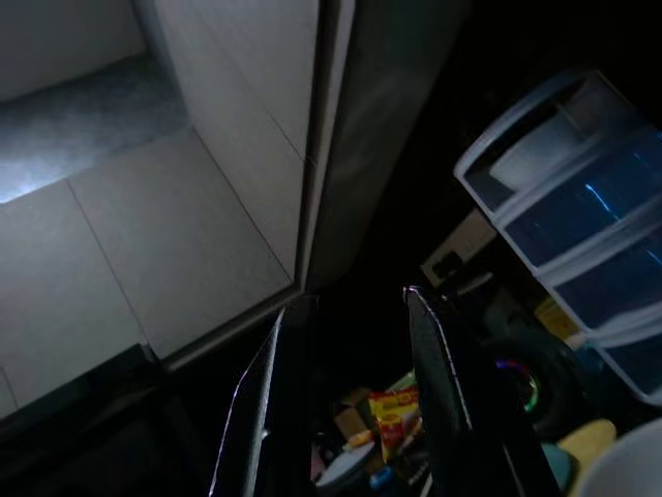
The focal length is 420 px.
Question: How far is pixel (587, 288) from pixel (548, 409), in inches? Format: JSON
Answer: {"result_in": 6.9}

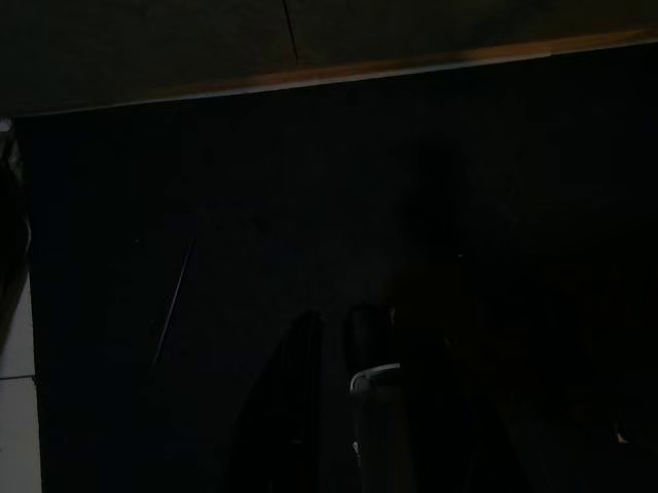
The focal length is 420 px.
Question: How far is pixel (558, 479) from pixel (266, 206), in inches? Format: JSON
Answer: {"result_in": 24.2}

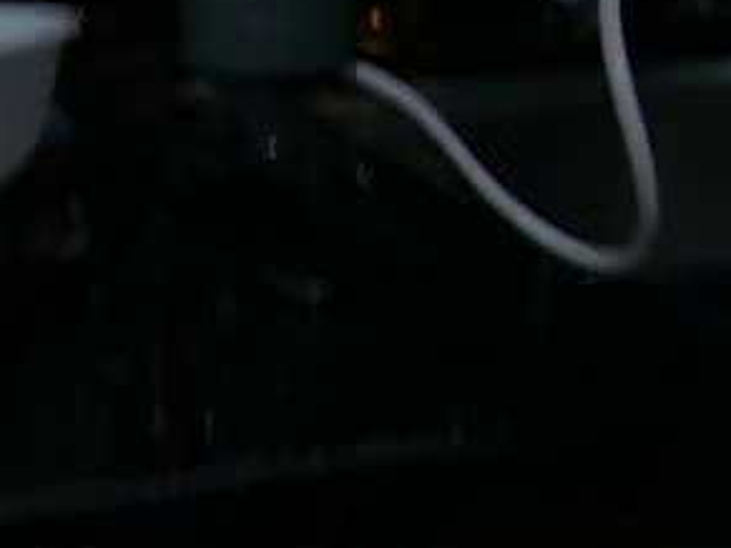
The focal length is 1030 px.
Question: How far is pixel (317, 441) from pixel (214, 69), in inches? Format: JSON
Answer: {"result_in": 18.0}

